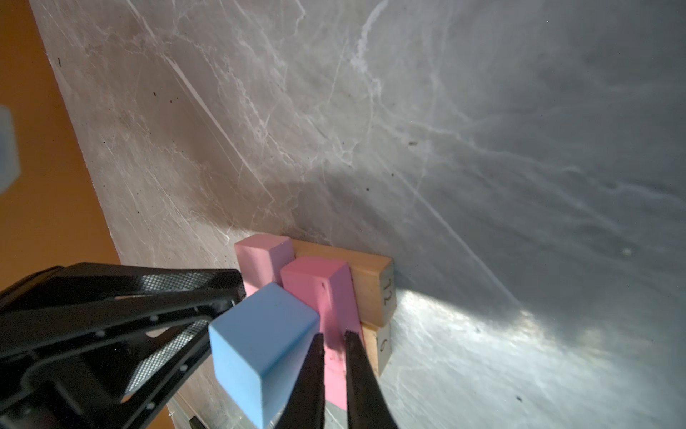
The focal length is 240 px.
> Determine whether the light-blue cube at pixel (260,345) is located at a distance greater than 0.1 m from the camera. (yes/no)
No
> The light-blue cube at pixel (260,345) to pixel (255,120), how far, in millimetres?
106 mm
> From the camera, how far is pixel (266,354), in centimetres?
7.9 cm
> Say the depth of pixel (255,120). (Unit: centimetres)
13.4 cm
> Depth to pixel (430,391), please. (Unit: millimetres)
112 mm
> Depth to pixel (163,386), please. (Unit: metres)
0.104 m
